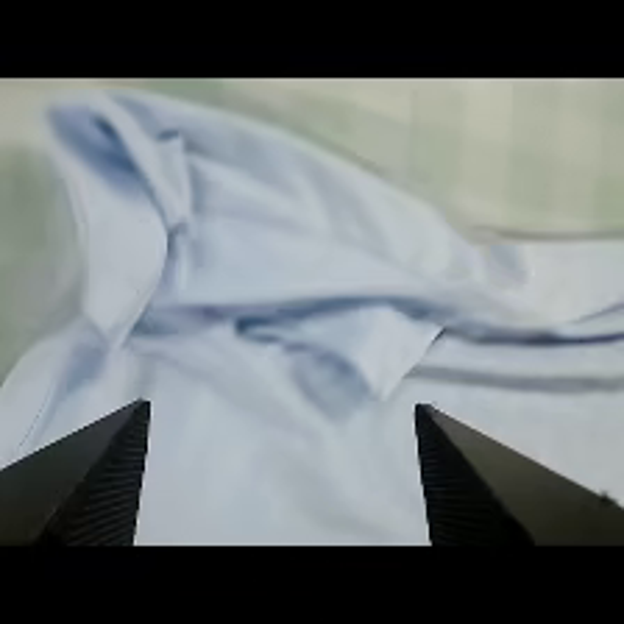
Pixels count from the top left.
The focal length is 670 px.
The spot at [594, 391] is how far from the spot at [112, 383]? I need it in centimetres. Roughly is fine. 33 centimetres.
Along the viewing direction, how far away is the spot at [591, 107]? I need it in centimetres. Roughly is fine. 45 centimetres.
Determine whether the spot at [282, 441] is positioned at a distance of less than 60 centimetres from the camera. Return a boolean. True
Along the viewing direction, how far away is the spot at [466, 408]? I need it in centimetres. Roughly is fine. 42 centimetres.
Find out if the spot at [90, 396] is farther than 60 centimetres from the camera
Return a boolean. False
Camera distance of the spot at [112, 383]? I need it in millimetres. 333 millimetres.
